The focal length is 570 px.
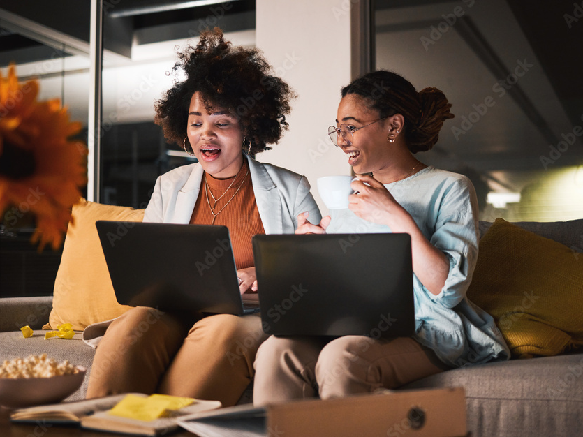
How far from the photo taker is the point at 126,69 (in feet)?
11.9

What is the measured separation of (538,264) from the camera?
1743 mm

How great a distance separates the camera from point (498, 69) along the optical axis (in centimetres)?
287

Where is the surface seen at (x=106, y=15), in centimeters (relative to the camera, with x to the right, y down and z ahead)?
(-117, -129, 362)

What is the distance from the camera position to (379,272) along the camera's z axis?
1184 millimetres

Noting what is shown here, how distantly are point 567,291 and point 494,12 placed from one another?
1831mm

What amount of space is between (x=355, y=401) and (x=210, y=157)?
1.37 m

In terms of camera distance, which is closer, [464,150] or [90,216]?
[90,216]

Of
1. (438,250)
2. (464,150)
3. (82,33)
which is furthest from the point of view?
(82,33)

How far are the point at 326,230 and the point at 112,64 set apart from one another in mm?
2449

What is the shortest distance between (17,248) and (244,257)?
8.49 ft

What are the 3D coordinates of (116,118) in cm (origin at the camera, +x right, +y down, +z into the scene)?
(-111, -64, 363)

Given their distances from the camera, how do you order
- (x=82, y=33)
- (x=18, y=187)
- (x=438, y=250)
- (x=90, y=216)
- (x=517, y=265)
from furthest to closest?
(x=82, y=33) > (x=90, y=216) > (x=517, y=265) > (x=438, y=250) > (x=18, y=187)

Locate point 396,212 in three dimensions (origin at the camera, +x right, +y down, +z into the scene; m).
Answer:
(0.27, -0.02, 1.44)

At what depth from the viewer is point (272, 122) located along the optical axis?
2285mm

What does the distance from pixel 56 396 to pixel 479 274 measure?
1251 mm

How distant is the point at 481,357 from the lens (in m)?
1.50

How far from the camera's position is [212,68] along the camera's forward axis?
83.8 inches

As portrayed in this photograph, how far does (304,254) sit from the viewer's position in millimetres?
1204

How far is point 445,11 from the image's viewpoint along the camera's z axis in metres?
3.02

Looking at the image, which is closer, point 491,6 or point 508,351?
point 508,351

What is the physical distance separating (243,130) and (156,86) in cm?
170

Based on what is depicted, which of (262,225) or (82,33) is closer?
(262,225)
